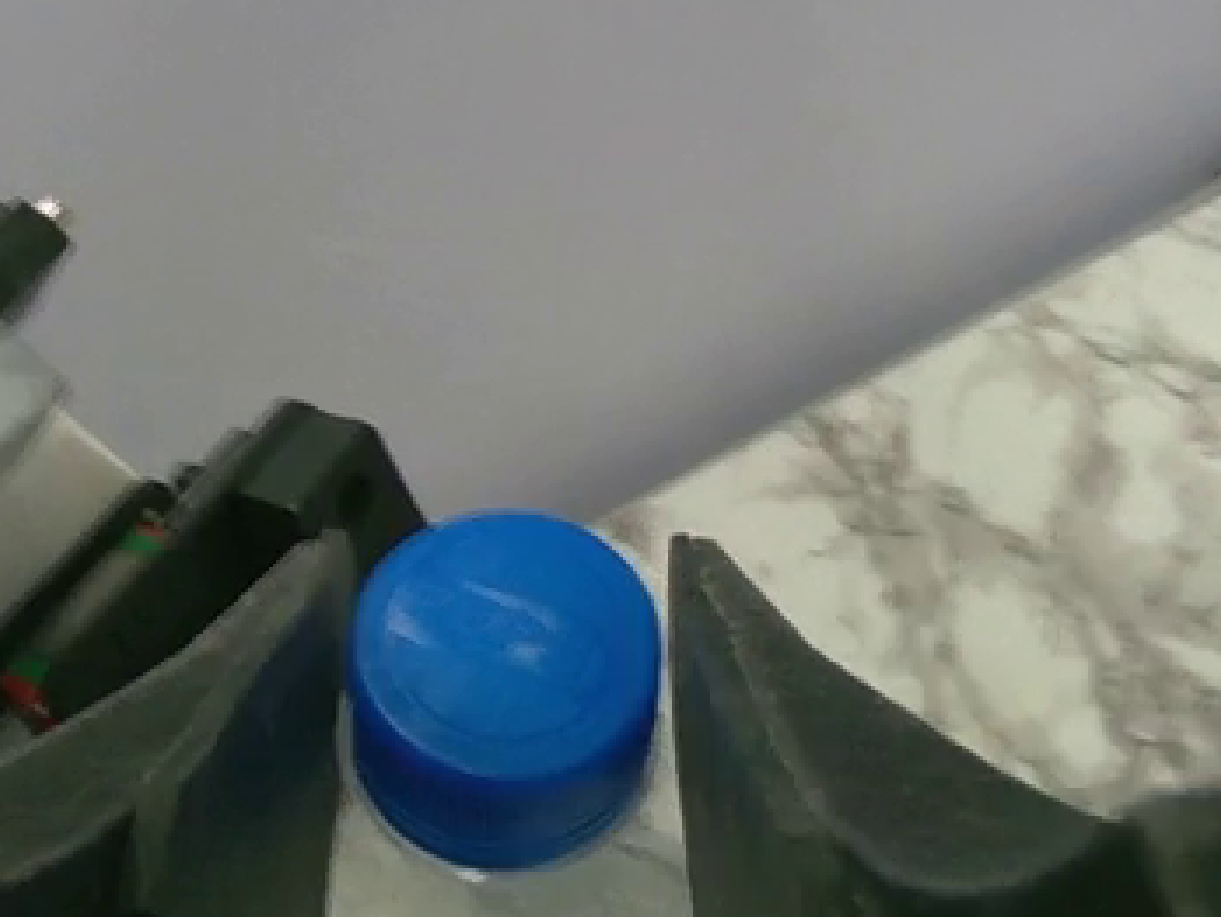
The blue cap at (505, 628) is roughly three centimetres across.
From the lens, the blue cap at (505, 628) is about thirteen centimetres away.
